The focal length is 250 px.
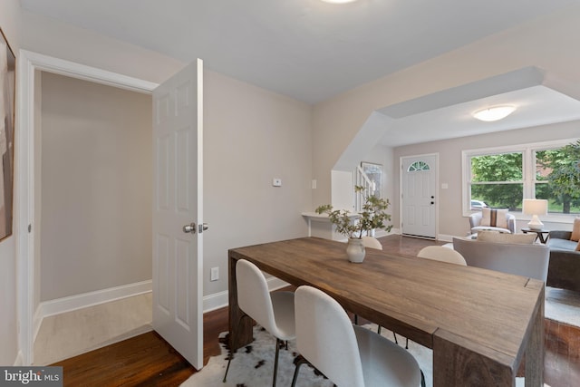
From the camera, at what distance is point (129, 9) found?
1.69 meters

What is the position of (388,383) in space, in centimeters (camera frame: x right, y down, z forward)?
(37, 71, 95)

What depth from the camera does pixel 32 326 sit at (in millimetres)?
1663

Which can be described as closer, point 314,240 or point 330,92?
point 314,240

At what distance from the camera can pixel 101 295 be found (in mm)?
2617

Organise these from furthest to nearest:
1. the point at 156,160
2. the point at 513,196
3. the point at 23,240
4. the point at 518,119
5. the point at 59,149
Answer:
the point at 513,196, the point at 518,119, the point at 59,149, the point at 156,160, the point at 23,240

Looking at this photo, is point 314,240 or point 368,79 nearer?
point 314,240

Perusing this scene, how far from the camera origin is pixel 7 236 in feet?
4.24

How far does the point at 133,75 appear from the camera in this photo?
6.77ft

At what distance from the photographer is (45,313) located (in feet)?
7.60

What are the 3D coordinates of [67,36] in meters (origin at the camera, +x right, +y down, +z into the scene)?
(-1.57, -1.11, 1.80)

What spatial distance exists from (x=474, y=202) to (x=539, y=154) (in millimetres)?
1388

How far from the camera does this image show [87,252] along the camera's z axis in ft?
8.47

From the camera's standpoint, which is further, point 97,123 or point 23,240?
point 97,123

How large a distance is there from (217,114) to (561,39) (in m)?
2.70

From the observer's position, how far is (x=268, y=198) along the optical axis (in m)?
3.02

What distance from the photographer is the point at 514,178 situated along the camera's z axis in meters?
5.09

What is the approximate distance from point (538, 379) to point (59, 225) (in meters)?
3.60

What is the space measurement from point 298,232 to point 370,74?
2003mm

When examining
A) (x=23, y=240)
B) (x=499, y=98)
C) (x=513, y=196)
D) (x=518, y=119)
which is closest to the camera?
(x=23, y=240)

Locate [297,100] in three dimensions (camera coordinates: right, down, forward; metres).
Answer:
(0.10, -1.21, 3.30)

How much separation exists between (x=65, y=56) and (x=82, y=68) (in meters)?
0.11

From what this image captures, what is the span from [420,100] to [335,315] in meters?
2.31
